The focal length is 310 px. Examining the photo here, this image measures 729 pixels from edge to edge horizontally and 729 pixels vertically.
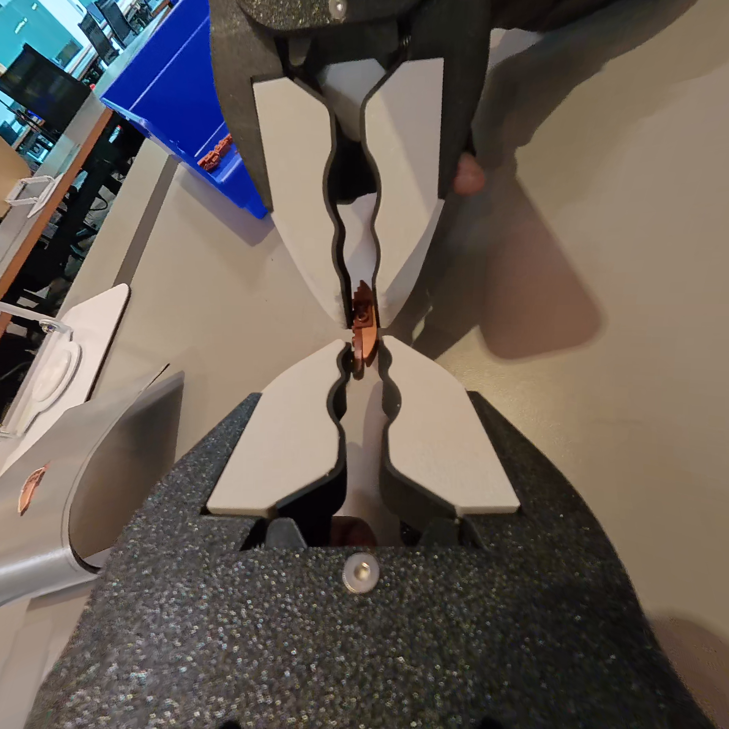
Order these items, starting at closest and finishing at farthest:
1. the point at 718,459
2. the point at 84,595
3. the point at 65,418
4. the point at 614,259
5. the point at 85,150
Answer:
the point at 718,459
the point at 614,259
the point at 84,595
the point at 65,418
the point at 85,150

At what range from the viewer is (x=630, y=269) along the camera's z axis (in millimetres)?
133

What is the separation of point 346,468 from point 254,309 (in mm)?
201

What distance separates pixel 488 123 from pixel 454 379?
0.663 feet

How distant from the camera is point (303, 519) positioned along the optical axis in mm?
70

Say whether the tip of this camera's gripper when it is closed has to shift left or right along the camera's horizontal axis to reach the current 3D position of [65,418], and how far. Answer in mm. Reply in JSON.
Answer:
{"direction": "left", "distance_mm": 253}

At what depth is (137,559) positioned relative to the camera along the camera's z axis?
55mm

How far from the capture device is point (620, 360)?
12.2 cm

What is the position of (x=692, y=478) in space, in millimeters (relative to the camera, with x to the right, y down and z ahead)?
(108, 38, 101)

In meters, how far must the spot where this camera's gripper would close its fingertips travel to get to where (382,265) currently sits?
0.038

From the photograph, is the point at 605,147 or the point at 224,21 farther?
the point at 605,147

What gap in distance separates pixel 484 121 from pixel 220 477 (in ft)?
0.854

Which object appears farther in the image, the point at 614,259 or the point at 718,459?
the point at 614,259

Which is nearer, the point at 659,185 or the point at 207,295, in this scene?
the point at 659,185

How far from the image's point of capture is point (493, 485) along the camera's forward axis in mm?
68

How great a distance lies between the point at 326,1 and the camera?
0.094 meters

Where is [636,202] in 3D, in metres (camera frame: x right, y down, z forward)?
(0.127, -0.075, 0.142)

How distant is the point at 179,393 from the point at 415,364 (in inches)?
8.57

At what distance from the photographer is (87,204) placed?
1.529 metres

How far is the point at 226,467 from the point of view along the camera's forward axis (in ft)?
0.236

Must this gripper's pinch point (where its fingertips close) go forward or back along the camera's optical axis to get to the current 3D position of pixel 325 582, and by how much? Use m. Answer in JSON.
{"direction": "back", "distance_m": 0.096}

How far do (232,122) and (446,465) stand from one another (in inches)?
5.36

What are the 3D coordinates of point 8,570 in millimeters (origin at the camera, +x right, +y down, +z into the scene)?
(-199, 115, 171)

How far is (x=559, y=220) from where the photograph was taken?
0.156 metres

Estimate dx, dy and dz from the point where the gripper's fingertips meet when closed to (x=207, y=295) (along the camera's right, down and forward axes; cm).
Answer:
(-14.4, -5.4, 13.9)

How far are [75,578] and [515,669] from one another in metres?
0.226

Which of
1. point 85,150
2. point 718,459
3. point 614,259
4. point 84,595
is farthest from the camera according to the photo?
point 85,150
